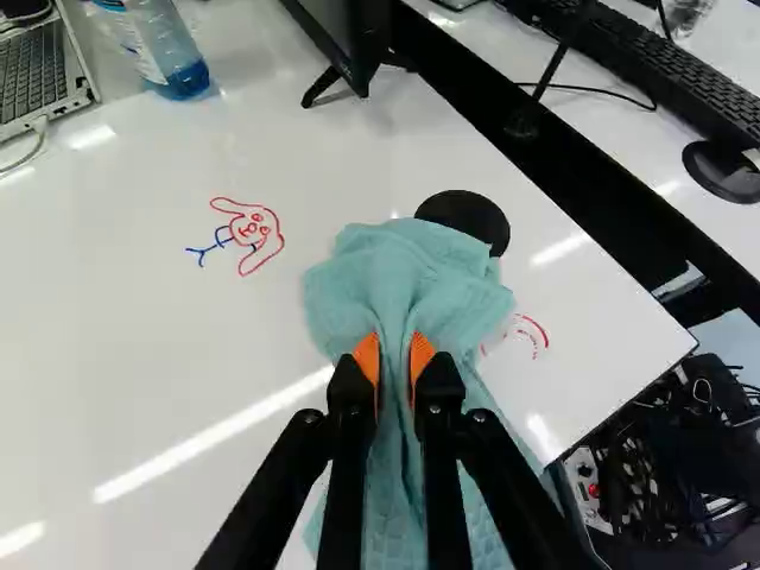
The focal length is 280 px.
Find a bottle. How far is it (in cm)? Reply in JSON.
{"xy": [166, 46], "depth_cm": 30.0}
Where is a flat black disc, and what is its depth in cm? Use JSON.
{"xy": [469, 215], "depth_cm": 26.9}
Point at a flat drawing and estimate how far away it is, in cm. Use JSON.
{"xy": [253, 227], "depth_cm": 26.7}
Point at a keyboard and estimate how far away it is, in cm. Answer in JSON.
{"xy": [640, 70], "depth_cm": 32.5}
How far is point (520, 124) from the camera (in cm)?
32.8
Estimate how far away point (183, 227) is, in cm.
26.8
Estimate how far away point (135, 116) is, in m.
0.336
